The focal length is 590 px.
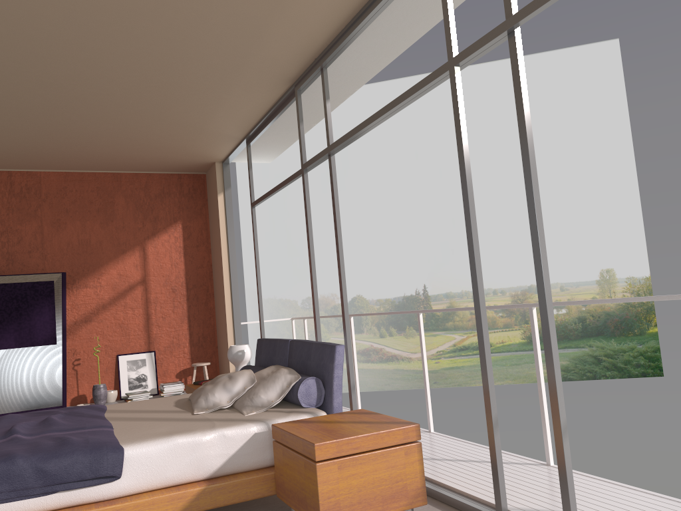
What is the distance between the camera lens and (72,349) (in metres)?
7.16

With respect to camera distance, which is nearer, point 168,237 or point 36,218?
point 36,218

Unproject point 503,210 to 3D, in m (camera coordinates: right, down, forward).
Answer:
(6.38, -1.75, 23.05)

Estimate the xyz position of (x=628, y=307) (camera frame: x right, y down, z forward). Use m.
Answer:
(10.58, 1.92, 21.70)

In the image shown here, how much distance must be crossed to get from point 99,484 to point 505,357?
2137 cm

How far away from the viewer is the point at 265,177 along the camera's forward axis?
2571 centimetres

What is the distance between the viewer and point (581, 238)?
2225 cm

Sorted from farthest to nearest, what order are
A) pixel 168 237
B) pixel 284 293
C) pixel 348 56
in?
pixel 284 293 > pixel 168 237 > pixel 348 56

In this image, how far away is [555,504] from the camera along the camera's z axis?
301 cm

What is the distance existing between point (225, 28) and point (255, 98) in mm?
1384

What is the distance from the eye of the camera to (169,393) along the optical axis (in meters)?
7.06

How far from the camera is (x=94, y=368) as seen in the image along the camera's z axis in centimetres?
723

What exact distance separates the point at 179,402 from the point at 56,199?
412 centimetres

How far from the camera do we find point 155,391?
291 inches

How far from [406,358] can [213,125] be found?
61.6 feet

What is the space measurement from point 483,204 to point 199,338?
17.5m

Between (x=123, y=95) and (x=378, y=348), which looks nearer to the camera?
(x=123, y=95)

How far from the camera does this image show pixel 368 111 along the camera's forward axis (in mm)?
24700

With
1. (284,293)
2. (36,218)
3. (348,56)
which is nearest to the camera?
(348,56)

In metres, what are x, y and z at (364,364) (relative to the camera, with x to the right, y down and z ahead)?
(0.96, 4.47, 24.09)

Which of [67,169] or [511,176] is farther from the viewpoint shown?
[511,176]

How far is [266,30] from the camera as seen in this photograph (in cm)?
418

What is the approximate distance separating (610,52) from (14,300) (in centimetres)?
2259
